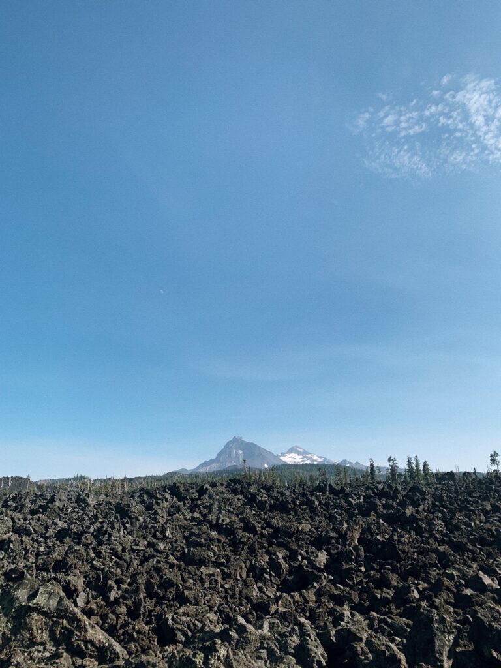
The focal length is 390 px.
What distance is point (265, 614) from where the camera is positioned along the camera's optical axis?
104 feet

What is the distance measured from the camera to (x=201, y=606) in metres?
33.4

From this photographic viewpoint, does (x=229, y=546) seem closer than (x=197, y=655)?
No

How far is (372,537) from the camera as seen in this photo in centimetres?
4909

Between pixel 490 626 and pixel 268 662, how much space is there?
12.3 m

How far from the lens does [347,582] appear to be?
1491 inches

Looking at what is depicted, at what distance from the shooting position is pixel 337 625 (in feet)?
83.0

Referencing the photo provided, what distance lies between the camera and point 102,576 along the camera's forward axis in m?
38.8

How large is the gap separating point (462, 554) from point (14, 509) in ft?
250

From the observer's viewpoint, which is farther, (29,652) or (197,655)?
(29,652)

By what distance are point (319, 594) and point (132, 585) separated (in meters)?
18.0

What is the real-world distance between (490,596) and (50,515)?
2643 inches

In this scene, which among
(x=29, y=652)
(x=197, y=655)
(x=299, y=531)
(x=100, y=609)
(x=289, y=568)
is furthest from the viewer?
(x=299, y=531)

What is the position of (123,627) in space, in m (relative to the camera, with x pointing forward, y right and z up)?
(30.88, -10.17, -23.56)

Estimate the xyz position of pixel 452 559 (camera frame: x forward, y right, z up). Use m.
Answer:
(40.69, 21.33, -23.82)

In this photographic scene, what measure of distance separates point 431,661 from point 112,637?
23.0 m

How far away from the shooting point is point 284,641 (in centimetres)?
2269

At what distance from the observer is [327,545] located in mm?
46938

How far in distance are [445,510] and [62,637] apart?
195 feet

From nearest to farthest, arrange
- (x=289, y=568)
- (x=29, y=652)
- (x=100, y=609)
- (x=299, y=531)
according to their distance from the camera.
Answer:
(x=29, y=652), (x=100, y=609), (x=289, y=568), (x=299, y=531)

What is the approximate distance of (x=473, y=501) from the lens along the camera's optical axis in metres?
72.7

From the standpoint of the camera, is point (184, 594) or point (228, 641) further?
point (184, 594)

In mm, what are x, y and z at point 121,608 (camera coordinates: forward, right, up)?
(33156, -11150, -23620)
